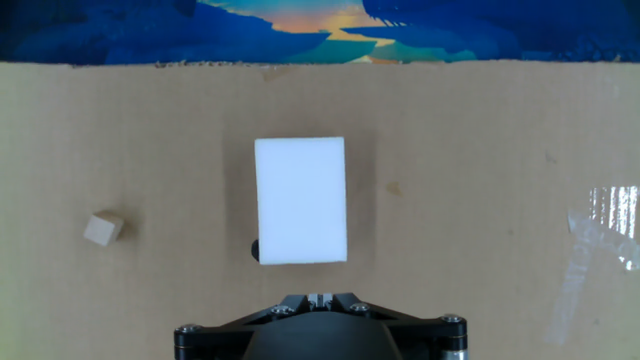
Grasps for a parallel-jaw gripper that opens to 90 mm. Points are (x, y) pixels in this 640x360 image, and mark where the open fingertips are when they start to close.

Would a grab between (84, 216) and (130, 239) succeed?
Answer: Yes

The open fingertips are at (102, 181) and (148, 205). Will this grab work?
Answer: No

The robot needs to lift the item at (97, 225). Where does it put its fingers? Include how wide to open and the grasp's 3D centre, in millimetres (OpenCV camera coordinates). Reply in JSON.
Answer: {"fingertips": [[83, 217], [133, 236]], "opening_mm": 42, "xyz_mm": [-176, 33, 371]}

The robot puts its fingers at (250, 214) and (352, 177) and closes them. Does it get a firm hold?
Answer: Yes

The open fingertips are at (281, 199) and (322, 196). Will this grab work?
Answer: No

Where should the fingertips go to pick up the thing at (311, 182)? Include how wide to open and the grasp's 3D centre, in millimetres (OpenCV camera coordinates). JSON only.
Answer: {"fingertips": [[247, 199], [355, 196]], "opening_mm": 89, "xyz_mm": [-18, 10, 374]}

